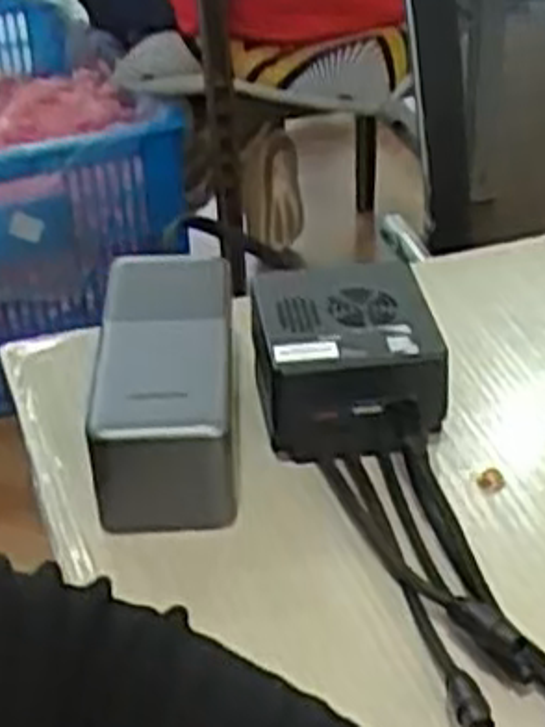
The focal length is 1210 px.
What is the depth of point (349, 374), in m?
0.494
